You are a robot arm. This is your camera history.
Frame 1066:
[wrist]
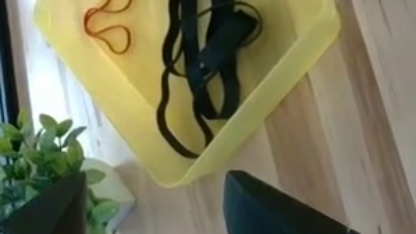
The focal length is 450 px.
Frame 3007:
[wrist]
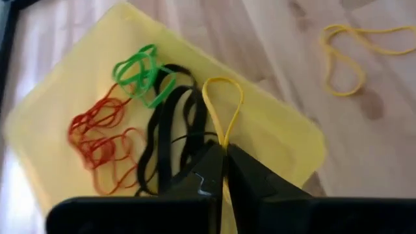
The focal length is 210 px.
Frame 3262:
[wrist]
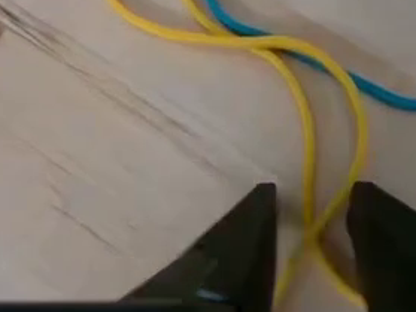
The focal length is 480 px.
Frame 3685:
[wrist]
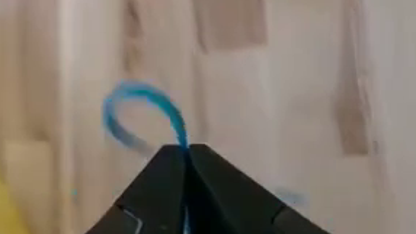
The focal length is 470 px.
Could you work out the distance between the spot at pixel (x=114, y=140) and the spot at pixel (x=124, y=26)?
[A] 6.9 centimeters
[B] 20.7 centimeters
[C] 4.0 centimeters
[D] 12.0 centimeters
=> A
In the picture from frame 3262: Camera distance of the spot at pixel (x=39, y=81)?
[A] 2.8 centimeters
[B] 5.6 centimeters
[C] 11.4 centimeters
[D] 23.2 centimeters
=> C
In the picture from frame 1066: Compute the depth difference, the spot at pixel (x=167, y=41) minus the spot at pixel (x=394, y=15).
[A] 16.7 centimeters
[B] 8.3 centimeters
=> B
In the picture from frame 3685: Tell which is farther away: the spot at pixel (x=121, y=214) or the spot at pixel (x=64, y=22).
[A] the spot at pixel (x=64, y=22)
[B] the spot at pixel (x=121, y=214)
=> A
